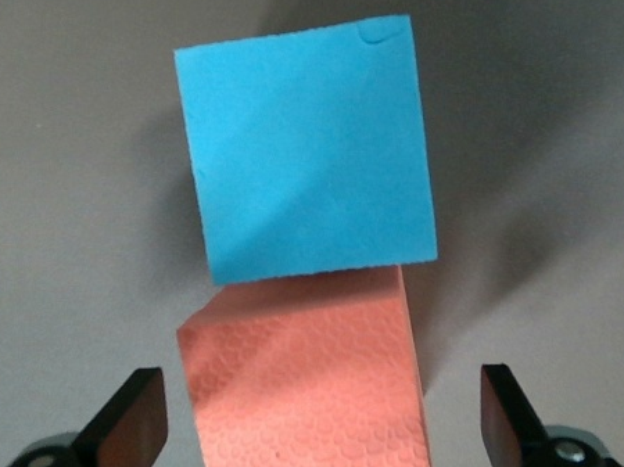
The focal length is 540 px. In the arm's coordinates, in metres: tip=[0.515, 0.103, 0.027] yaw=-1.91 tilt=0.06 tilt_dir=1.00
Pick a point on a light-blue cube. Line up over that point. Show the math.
Light-blue cube: pixel (308, 161)
Going straight down, the gripper lands at: (324, 379)
Offset right in the picture ~ 0.000 m
Offset up in the picture ~ 0.068 m
Picture right, in the arm's axes = (cos(yaw), sin(yaw)) = (cos(-1.91), sin(-1.91)) = (-0.333, -0.943)
Picture up, in the arm's axes = (-sin(yaw), cos(yaw)) = (0.943, -0.333)
Move = offset right * picture right + offset up * picture up = 0.000 * (-0.333, -0.943) + 0.068 * (0.943, -0.333) = (0.064, -0.023) m
Target = tip + move = (0.515, 0.103) + (0.064, -0.023) = (0.579, 0.080) m
Length of the move = sqrt(0.064**2 + (-0.023)**2) = 0.068 m
Lined up before the move (within 0.02 m)? 0.068 >= 0.02, so no
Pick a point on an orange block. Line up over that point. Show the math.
Orange block: pixel (308, 395)
Going straight down, the gripper lands at: (324, 379)
Offset right in the picture ~ -0.001 m
Offset up in the picture ~ 0.008 m (measured parallel to the ground, though from here the point appears below the landing spot)
Picture right, in the arm's axes = (cos(yaw), sin(yaw)) = (cos(-1.91), sin(-1.91)) = (-0.333, -0.943)
Picture up, in the arm's axes = (-sin(yaw), cos(yaw)) = (0.943, -0.333)
Move = offset right * picture right + offset up * picture up = -0.001 * (-0.333, -0.943) + 0.008 * (0.943, -0.333) = (0.008, -0.002) m
Target = tip + move = (0.515, 0.103) + (0.008, -0.002) = (0.523, 0.101) m
Length of the move = sqrt(0.008**2 + (-0.002)**2) = 0.008 m
Lined up before the move (within 0.02 m)? 0.008 < 0.02, so yes
